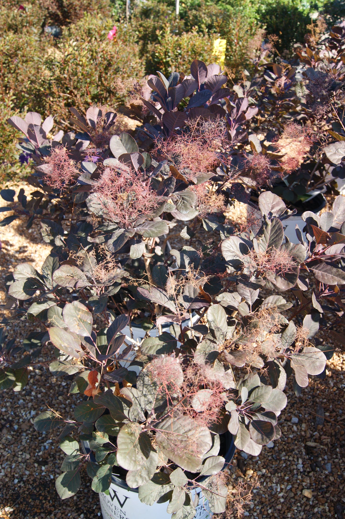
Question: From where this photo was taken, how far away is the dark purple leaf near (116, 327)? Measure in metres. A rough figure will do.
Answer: 0.89 m

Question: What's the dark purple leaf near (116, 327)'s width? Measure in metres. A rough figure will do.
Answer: 0.04 m

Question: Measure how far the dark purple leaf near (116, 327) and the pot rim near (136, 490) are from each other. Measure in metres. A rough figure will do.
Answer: 0.32 m

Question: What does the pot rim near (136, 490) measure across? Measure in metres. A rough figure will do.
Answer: 0.29 m

